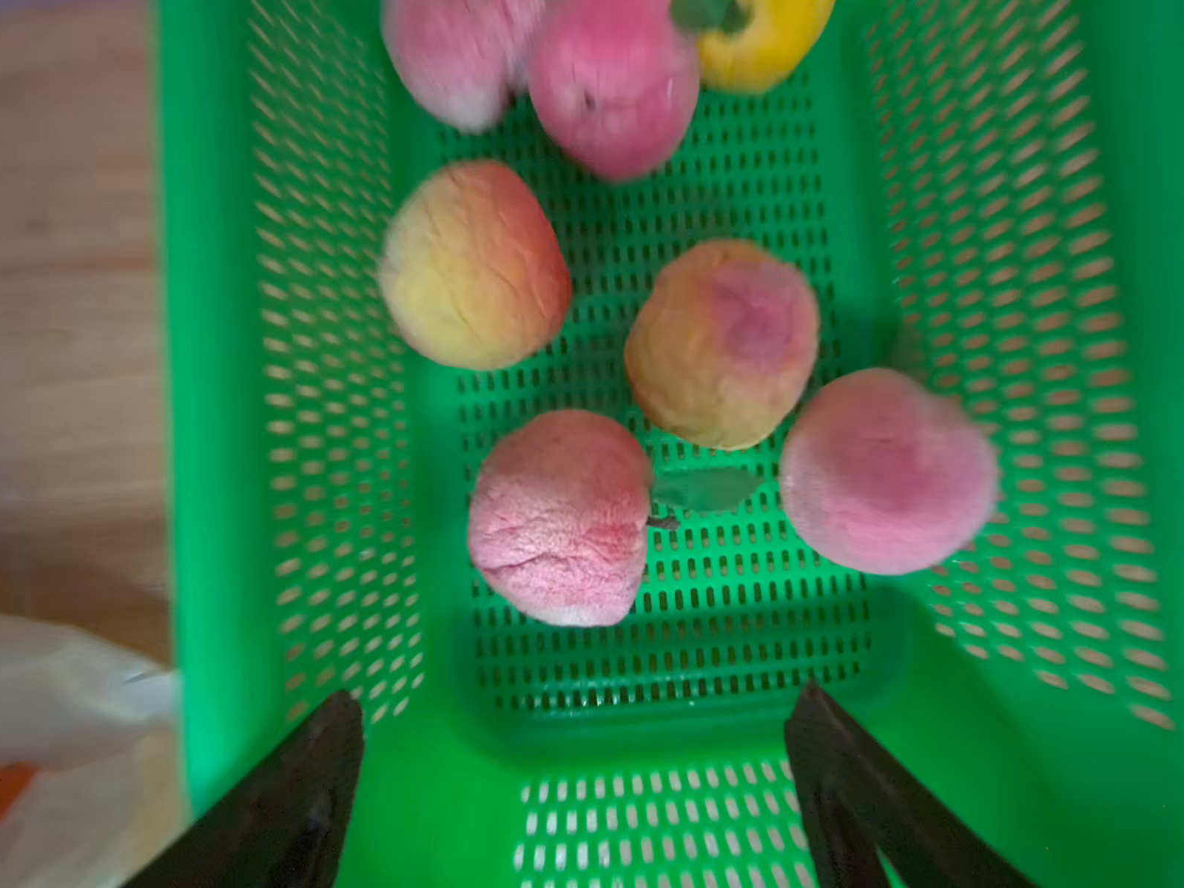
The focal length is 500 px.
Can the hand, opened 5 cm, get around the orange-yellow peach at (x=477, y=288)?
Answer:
no
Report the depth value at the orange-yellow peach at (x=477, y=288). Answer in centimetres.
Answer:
about 16.1 cm
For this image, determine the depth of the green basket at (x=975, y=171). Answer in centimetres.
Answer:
about 17.4 cm
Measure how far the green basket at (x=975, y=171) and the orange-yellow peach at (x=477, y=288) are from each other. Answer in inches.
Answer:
about 7.0 in
